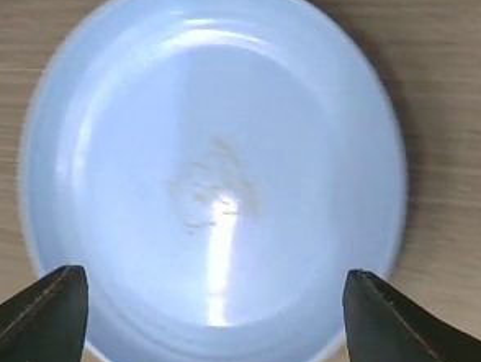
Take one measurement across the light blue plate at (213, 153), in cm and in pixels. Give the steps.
Physical size ≈ 19.1 cm
Edges: (97, 10), (329, 354)
Size in the image = sqrt((329 - 97)^2 + (354 - 10)^2) = 415 px
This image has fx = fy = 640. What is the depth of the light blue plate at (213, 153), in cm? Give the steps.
Depth = focal length * physical size / size in the image = 640 * 19.1 / 415 = 29.5 cm
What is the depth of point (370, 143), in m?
0.27
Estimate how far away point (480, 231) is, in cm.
26.5
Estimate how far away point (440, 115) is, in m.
0.27
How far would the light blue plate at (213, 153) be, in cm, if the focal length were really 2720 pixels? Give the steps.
Depth = focal length * physical size / size in the image = 2720 * 19.1 / 415 = 125.2 cm
